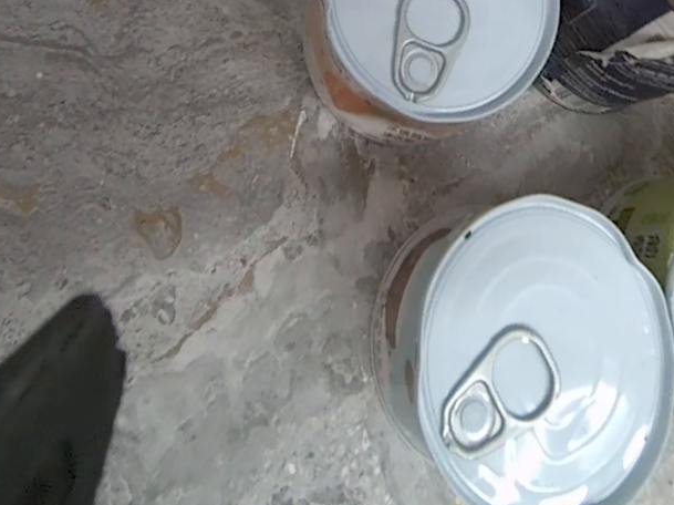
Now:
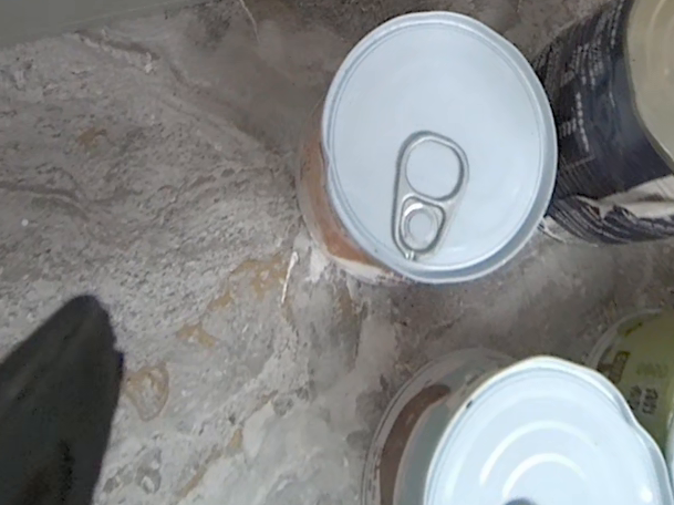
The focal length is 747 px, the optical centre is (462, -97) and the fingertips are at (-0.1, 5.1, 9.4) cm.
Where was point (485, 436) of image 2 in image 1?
[484, 266]
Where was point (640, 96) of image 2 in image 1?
out of view
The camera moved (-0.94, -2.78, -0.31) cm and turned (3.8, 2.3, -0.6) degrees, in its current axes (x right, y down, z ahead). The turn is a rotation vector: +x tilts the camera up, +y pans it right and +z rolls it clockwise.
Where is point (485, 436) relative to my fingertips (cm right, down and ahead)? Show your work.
Match in image 1: (484, 266)
Lens distortion: small, but non-square pixels can throw off triangulation
Depth ≈ 20.0 cm
Right of the camera ≈ 0.7 cm
Down from the camera ≈ 13.3 cm
From the fingertips = (right, down, depth) - fingertips = (0.7, 13.3, 20.0) - (-0.1, 5.1, 9.4) = (0.8, 8.2, 10.6) cm
Is that point where the fingertips would close? no
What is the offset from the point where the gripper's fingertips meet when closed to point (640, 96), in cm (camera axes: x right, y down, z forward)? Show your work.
Match in image 1: out of view, so can't triangulate
Depth ≈ 20.4 cm
Right of the camera ≈ 4.9 cm
Down from the camera ≈ 4.9 cm
From the fingertips = (right, down, depth) - fingertips = (4.9, 4.9, 20.4) - (-0.1, 5.1, 9.4) = (5.0, -0.2, 11.0) cm
Is that point where the fingertips would close? no
